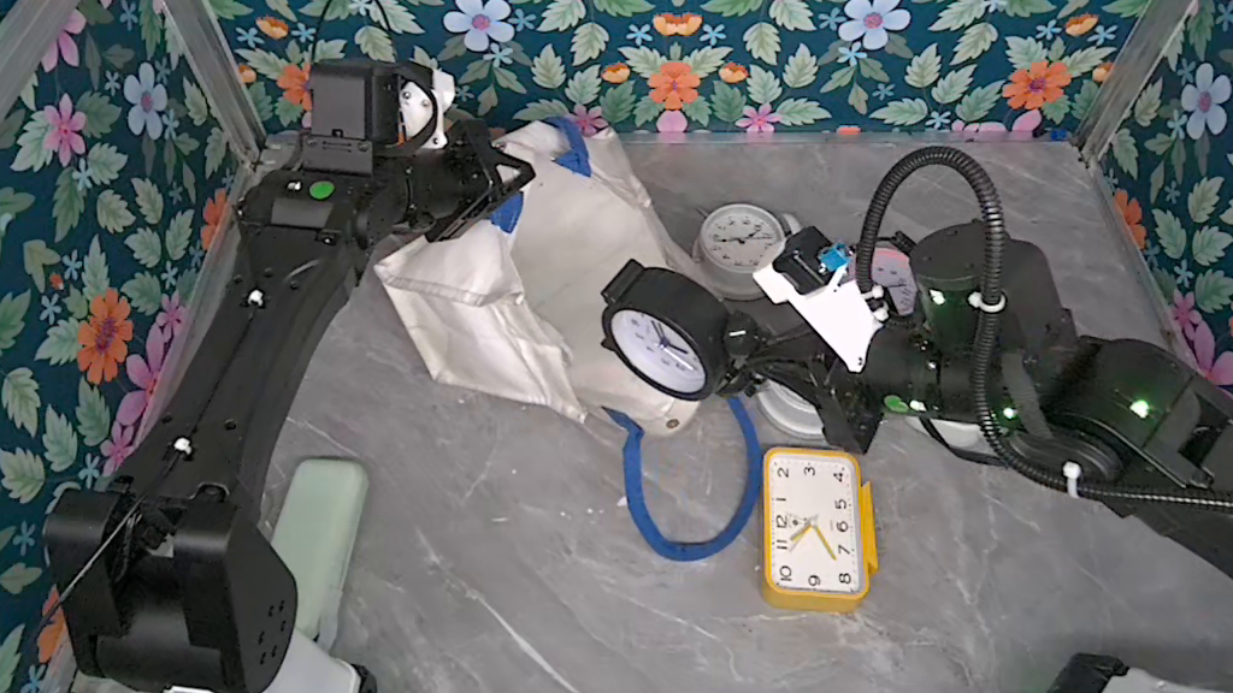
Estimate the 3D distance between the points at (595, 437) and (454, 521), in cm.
16.9
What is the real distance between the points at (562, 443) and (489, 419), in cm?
8.6
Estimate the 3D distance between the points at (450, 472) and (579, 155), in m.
0.386
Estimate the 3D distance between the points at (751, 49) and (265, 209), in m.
0.744
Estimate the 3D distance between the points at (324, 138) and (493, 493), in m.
0.461
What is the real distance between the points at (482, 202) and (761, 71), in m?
0.588
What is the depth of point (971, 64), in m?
1.176
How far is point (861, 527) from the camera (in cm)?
85.8
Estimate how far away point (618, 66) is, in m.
1.176
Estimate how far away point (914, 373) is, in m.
0.549
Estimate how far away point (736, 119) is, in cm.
125.2
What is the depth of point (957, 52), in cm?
115.9
